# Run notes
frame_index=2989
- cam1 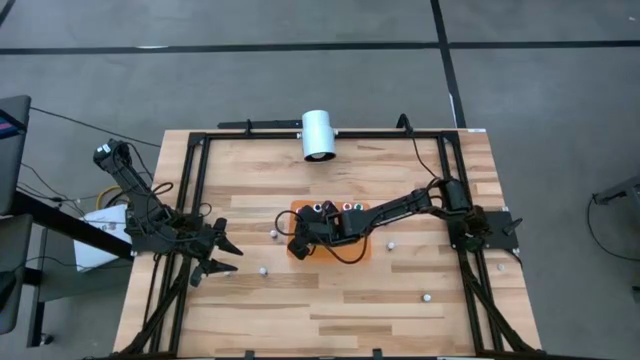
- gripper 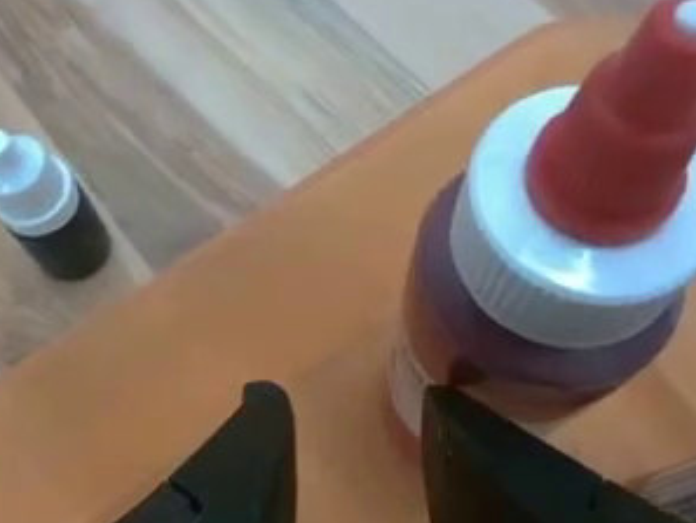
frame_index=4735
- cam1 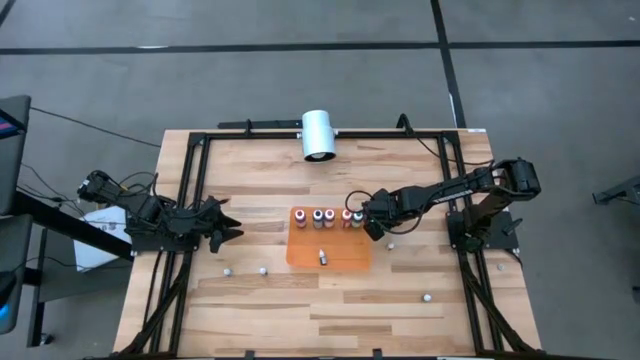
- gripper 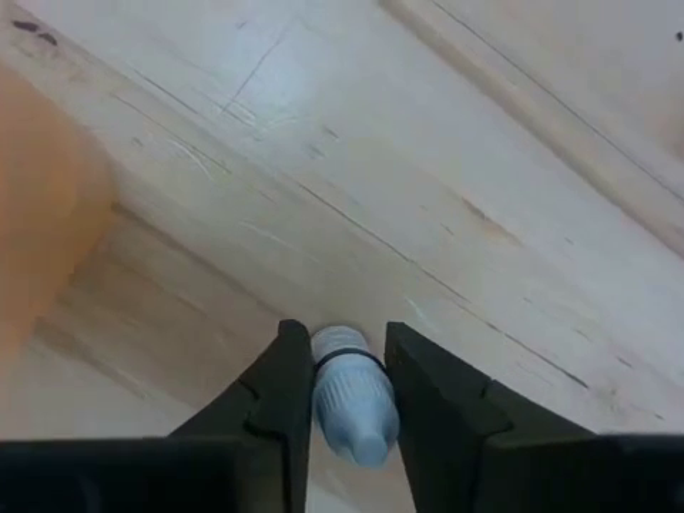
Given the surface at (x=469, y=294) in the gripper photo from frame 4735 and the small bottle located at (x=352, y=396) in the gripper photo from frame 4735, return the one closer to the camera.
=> The small bottle located at (x=352, y=396) in the gripper photo from frame 4735.
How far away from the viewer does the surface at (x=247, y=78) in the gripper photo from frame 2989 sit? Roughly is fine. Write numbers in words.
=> Twenty-one centimetres.
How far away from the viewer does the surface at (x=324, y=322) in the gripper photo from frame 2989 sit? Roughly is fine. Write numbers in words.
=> Eighteen centimetres.
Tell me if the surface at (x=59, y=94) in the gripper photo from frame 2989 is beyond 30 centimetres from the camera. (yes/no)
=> No.
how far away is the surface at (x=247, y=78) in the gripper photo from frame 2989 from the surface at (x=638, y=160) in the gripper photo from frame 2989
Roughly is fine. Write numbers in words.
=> Fifteen centimetres.
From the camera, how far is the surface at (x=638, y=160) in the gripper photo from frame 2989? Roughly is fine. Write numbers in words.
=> Eight centimetres.
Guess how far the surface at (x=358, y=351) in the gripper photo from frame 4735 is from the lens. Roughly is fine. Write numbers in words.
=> Ten centimetres.
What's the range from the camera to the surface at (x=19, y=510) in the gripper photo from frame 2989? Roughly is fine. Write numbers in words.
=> Sixteen centimetres.
